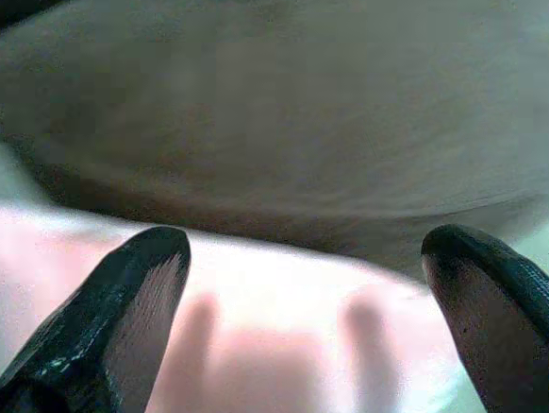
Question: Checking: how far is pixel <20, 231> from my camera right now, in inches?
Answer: Approximately 7.7 in

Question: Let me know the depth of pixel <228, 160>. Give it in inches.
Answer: Approximately 7.8 in

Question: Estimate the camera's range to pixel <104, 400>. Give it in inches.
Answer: Approximately 2.4 in

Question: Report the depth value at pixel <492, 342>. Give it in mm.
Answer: Approximately 75 mm

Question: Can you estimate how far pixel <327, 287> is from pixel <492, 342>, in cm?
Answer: Approximately 10.4 cm

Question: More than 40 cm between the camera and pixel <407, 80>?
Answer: No

